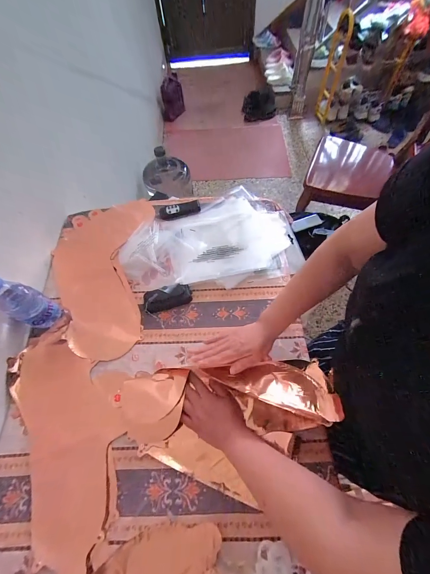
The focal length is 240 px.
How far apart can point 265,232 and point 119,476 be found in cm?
58.9

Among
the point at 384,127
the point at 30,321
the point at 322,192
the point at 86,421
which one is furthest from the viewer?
the point at 384,127

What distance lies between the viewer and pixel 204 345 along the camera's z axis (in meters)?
0.498

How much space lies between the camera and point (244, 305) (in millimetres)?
548

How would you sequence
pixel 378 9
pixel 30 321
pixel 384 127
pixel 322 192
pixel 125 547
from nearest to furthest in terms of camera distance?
pixel 125 547 → pixel 30 321 → pixel 322 192 → pixel 378 9 → pixel 384 127

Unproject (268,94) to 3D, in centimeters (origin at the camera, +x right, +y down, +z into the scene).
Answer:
(44.0, -154.3, 191.5)

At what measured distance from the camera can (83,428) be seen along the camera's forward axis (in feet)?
1.484

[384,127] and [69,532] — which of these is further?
[384,127]

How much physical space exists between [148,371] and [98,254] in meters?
0.336

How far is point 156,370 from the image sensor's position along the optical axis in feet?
1.620

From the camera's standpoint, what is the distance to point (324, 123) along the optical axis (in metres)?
1.848

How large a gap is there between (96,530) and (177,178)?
133.7cm

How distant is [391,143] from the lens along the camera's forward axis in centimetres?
171.9

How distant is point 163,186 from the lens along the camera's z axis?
4.330 feet

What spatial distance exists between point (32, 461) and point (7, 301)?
11.35 inches

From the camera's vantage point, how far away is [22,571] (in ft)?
1.202

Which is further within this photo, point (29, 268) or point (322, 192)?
point (29, 268)

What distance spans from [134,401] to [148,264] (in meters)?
0.303

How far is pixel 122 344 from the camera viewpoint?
520 millimetres

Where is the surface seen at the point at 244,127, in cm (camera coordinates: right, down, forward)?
(24.6, -126.4, 190.7)

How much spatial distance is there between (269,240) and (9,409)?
65.1 cm

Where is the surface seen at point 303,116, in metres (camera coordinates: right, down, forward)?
(0.767, -1.462, 2.033)

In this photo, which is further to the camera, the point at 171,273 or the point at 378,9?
the point at 378,9
